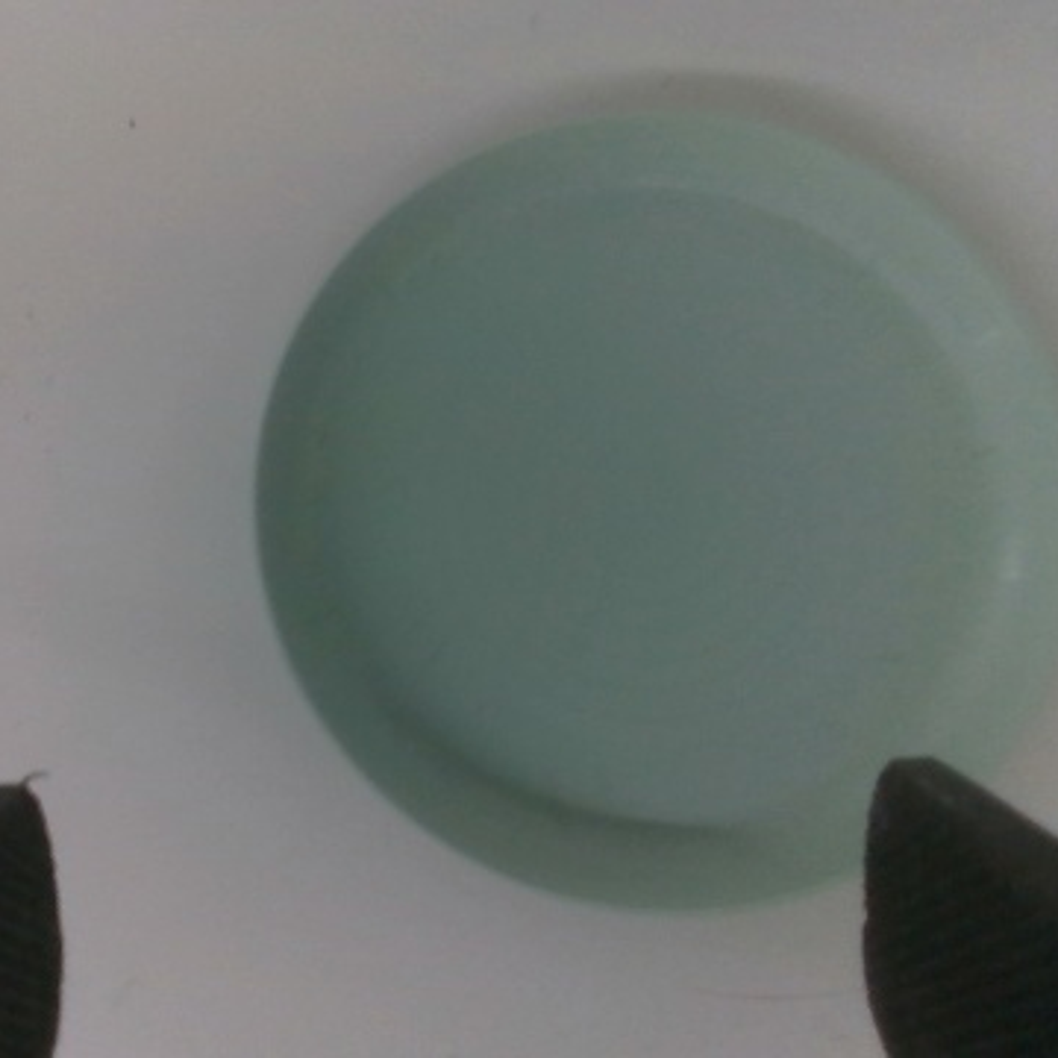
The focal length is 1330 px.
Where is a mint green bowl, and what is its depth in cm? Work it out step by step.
Pixel: (671, 483)
Endpoints: (340, 742), (986, 271)
Size in the image = √((986 - 340)² + (742 - 271)²) = 799 px
True size ≈ 18.7 cm
Depth = focal length × true size / size in the image = 1330 × 18.7 / 799 = 31.1 cm
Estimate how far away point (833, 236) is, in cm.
31.9
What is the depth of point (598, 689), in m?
0.311
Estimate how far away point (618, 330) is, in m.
0.321
